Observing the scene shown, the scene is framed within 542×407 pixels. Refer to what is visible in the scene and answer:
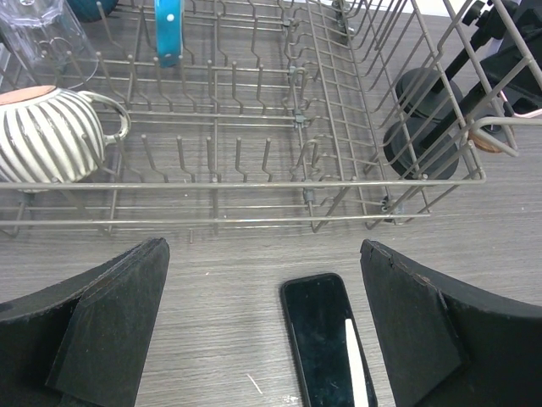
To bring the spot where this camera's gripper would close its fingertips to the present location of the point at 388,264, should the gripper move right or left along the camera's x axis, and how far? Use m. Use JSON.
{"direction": "right", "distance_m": 0.044}

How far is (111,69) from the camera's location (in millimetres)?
454

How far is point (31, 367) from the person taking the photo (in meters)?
0.063

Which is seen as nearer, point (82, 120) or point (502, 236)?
point (82, 120)

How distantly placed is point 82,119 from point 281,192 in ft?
0.770

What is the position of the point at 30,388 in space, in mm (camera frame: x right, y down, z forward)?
(-48, 36, 66)

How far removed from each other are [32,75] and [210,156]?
0.731 ft

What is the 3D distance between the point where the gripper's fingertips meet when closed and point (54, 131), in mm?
235

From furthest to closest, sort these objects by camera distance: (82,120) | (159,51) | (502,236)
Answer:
(502,236)
(159,51)
(82,120)

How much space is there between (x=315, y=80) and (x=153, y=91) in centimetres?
23.7

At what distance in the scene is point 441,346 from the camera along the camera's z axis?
0.082 metres

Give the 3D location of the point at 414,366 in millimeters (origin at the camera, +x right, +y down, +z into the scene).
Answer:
(42, 48, 97)

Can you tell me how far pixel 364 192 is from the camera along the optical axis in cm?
45.1

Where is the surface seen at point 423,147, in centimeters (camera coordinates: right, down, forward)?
(21.7, -8.3, 47.2)

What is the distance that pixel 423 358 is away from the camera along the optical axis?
0.300 ft

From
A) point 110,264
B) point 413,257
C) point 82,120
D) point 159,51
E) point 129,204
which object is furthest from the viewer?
point 413,257

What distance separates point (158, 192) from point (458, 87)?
50.5cm

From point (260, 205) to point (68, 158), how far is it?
8.39 inches

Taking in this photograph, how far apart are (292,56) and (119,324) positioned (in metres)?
0.517

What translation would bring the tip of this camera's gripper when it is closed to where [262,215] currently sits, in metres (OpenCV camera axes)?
(-0.009, -0.005, 0.264)

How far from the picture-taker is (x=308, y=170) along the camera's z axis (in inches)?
17.72

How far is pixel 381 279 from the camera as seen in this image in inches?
4.88

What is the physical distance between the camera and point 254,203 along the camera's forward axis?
1.375 ft

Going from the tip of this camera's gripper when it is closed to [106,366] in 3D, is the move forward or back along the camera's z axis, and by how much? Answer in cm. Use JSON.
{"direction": "back", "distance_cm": 5.7}

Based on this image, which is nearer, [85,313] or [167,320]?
[85,313]

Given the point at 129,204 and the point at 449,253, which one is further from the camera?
the point at 449,253

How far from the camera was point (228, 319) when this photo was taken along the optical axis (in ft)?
1.178
